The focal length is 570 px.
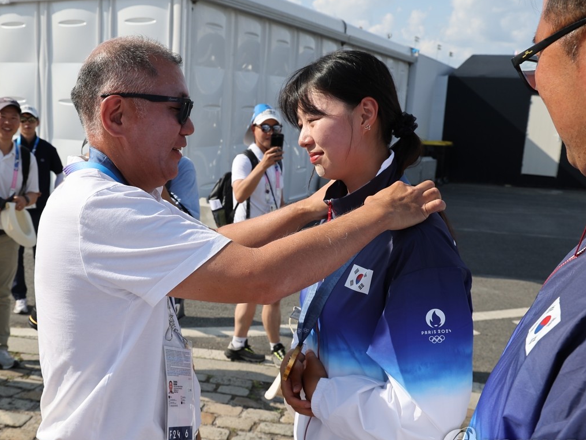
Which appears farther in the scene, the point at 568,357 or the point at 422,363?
the point at 422,363

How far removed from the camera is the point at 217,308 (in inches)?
245

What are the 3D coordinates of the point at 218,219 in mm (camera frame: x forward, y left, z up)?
(5439, 709, 3)

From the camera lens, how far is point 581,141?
977mm

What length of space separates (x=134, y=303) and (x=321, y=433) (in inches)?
29.2

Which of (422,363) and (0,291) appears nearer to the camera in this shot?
(422,363)

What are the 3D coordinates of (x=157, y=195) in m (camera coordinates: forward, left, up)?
(2.05, 0.49, 0.09)

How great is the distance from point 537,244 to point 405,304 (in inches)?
384

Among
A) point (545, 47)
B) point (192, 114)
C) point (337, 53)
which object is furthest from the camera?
point (192, 114)

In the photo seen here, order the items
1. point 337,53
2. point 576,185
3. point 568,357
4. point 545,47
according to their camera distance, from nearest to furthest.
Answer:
point 568,357 → point 545,47 → point 337,53 → point 576,185

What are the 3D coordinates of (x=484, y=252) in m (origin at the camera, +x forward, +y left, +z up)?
(9.62, -3.28, -0.56)

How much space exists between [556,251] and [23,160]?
8.48 metres

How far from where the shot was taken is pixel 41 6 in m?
7.91

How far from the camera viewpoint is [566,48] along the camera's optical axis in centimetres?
97

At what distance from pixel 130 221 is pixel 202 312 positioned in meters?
4.69

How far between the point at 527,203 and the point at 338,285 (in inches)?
620

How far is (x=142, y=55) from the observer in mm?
1772

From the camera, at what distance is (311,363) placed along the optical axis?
1.85m

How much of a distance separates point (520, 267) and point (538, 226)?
13.4 ft

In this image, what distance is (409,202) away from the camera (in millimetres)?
1651

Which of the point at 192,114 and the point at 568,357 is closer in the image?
the point at 568,357

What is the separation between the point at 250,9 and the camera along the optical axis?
27.1ft

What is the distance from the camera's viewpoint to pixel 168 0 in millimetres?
7033
